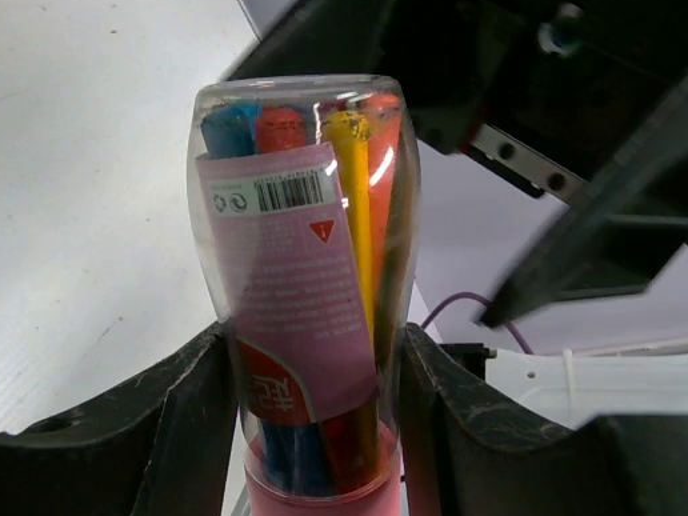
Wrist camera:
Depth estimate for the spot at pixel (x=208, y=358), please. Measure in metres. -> About 0.112 metres from the camera.
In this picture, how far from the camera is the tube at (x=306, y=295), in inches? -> About 3.9 inches.
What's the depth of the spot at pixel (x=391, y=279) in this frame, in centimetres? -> It's 10.7 centimetres away.
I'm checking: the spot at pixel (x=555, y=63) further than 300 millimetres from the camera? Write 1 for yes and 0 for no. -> 0
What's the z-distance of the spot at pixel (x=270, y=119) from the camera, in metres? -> Roughly 0.091 metres from the viewpoint.
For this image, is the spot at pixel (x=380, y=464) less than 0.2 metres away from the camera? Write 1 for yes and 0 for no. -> 1
